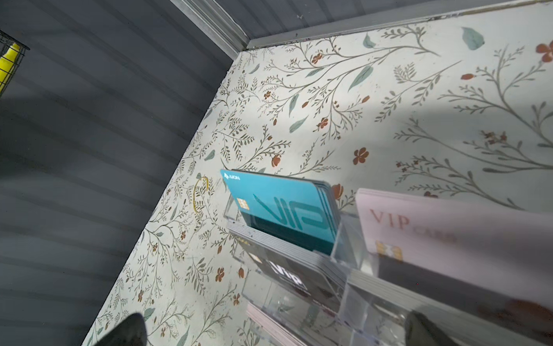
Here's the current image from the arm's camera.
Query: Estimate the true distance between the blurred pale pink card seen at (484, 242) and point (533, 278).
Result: 15 mm.
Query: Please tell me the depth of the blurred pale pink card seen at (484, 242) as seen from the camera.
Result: 83 mm.
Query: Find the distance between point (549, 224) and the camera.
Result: 70 mm.
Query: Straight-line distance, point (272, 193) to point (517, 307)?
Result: 109 mm.
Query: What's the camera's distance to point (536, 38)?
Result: 193 mm.
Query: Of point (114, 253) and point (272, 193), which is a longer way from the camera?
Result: Point (114, 253).
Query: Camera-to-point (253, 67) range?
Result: 489 mm.
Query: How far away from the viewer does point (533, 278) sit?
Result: 78 mm.
